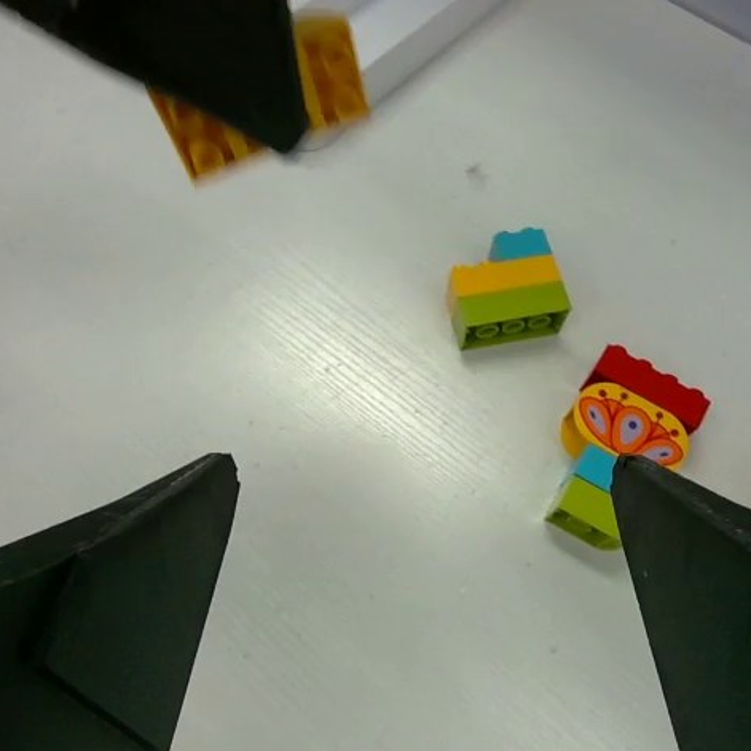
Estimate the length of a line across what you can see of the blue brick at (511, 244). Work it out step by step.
Actual size ~ 3.4 cm
Edge pixels: (492, 247), (547, 240)
Size in pixels = sqrt((547 - 492)**2 + (247 - 240)**2) = 55 px
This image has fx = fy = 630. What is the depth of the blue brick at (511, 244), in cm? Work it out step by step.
Depth = focal length * actual size / size in pixels = 630 * 3.4 / 55 = 38.9 cm
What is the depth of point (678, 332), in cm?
38.8
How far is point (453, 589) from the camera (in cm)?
32.0
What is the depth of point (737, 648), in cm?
8.9
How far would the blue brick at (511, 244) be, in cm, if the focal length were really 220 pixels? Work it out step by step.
Depth = focal length * actual size / size in pixels = 220 * 3.4 / 55 = 13.6 cm
